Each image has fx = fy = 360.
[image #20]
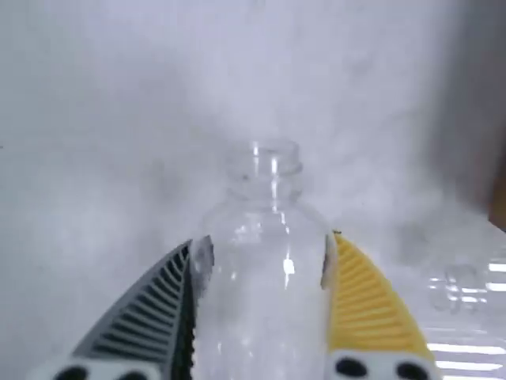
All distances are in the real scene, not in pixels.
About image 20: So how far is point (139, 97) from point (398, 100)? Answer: 9.9 centimetres.
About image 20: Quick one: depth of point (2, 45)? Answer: 13.3 centimetres.
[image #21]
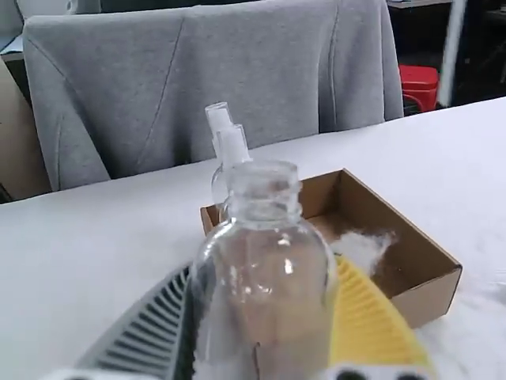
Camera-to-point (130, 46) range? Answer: 41.4 centimetres.
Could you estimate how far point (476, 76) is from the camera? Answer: 199.3 centimetres.
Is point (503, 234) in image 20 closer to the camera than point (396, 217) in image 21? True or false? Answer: True.
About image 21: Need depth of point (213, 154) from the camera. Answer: 51.4 centimetres.
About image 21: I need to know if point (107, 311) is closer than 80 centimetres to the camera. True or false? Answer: True.
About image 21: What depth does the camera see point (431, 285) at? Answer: 24.3 centimetres.
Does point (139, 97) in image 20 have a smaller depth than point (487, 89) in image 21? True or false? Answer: True.
